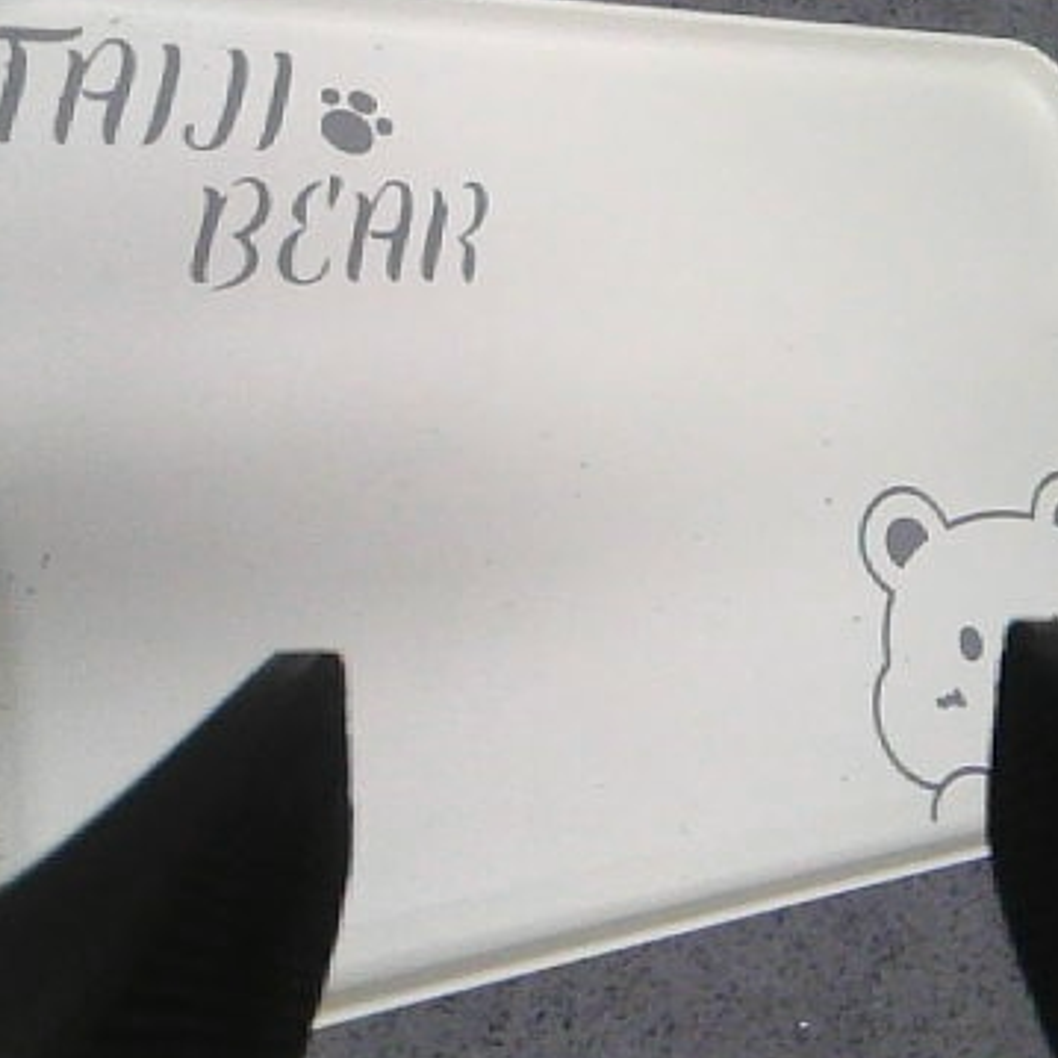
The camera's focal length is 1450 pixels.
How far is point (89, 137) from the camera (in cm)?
36.6
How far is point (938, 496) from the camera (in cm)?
46.1
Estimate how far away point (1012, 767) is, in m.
0.12
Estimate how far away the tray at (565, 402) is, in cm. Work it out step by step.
True span ≈ 26.4 cm
Edge pixels: (544, 0), (594, 951)
Span in pixels = √((594 − 544)² + (951 − 0)²) = 952 px
Distance = focal length × true span / span in pixels = 1450 × 26.4 / 952 = 40.2 cm
